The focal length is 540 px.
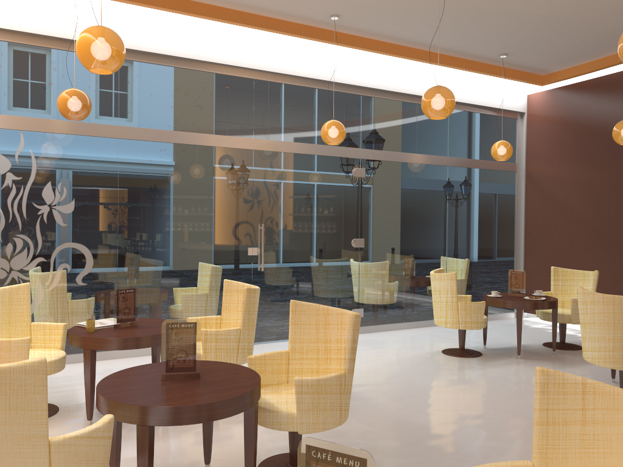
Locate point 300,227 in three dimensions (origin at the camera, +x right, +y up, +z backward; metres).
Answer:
(-0.15, 0.08, -7.22)

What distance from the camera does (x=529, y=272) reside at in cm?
911

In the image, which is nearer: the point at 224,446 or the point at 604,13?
the point at 224,446

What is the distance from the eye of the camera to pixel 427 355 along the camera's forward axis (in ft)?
21.2

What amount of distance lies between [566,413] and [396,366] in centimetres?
405

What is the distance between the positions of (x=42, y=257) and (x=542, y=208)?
7395 millimetres

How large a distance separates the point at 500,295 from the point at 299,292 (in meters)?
2.60

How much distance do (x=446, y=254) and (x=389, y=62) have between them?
120 inches

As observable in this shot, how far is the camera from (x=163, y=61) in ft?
20.7

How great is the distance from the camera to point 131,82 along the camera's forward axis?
615 cm

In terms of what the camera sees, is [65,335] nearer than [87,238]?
Yes

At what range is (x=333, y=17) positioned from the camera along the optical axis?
630cm

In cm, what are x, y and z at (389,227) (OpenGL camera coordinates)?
(114, 8, -793)

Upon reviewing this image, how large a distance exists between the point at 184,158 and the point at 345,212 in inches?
92.7

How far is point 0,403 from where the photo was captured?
6.67 ft

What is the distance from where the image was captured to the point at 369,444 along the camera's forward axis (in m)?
3.80

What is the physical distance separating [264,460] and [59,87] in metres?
4.51

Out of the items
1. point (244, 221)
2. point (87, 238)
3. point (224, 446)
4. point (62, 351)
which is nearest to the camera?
point (224, 446)

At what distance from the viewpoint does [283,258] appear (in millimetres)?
7112

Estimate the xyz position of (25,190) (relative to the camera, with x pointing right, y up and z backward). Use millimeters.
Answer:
(-3001, 450, -5656)

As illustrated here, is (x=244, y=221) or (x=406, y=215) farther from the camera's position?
(x=406, y=215)

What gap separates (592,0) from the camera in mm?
5826

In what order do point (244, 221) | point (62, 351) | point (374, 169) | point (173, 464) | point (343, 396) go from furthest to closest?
1. point (374, 169)
2. point (244, 221)
3. point (62, 351)
4. point (173, 464)
5. point (343, 396)
